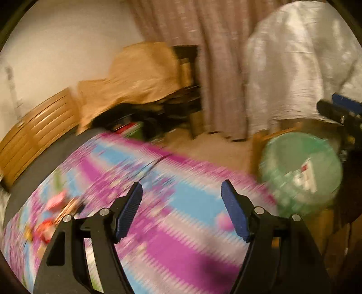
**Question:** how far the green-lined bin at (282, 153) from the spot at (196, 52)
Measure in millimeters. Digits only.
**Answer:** 1183

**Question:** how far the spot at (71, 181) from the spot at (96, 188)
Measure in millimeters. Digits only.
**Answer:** 225

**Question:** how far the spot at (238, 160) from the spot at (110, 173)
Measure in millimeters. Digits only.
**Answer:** 972

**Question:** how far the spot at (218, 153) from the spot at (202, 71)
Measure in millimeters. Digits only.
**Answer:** 784

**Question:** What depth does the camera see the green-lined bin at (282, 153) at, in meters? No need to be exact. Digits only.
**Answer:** 0.36

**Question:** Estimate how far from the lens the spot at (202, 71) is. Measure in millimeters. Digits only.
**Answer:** 1150

